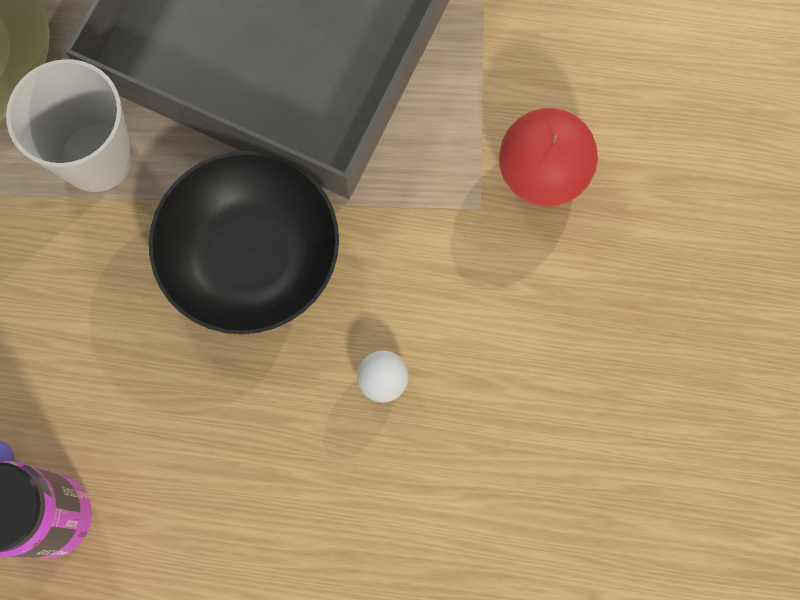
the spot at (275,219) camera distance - 37.4 in.
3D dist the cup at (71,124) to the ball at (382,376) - 13.0 in.
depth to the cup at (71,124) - 37.7 in.
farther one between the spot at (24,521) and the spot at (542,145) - The spot at (542,145).
